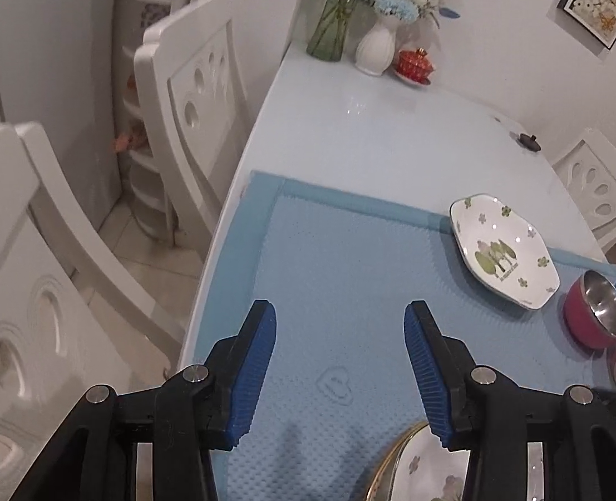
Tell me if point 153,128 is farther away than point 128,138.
no
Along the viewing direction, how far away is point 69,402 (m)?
0.214
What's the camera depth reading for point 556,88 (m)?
0.797
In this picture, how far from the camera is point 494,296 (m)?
0.374
